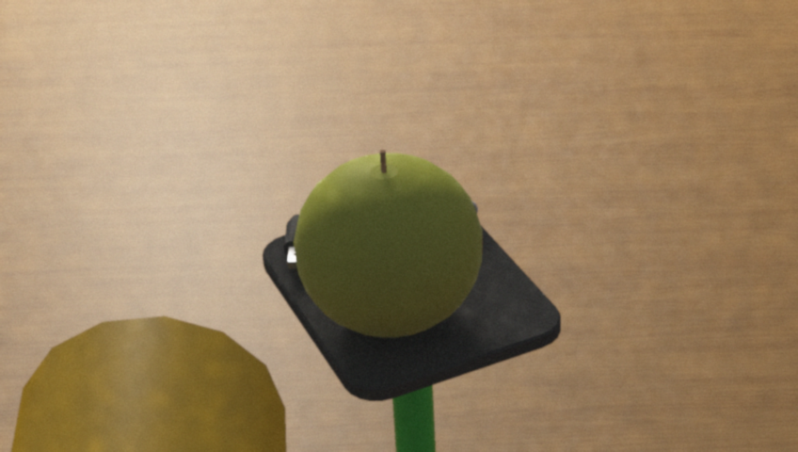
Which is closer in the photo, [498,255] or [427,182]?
[427,182]

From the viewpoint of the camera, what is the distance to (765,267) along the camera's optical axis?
3.465 ft

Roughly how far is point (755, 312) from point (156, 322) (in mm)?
679

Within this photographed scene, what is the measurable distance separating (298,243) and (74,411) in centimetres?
29.5

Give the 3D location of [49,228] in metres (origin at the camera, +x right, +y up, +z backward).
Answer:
(-0.252, -0.002, -1.136)

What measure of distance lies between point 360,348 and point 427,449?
0.11 metres

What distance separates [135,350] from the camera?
396 mm

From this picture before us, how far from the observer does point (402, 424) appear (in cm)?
76.5

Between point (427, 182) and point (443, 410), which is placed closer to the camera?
point (427, 182)

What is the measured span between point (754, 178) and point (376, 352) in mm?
540

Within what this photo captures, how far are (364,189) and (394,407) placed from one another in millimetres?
149

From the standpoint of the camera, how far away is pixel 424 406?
2.489ft

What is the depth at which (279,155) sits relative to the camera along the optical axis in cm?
120.3

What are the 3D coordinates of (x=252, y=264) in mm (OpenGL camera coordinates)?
(-101, -26, -1088)

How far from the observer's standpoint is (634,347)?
994 millimetres

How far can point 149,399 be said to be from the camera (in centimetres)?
38.0

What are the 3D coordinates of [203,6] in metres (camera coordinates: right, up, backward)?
(-0.176, 0.198, -1.420)

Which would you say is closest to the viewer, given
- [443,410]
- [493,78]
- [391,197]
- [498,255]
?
[391,197]

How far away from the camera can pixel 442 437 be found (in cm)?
93.4

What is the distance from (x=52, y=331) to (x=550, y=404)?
33.2cm

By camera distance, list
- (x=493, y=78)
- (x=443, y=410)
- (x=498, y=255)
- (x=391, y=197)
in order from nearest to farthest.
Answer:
(x=391, y=197) < (x=498, y=255) < (x=443, y=410) < (x=493, y=78)

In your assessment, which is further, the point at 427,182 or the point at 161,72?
the point at 161,72

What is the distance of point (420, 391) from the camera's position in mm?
752
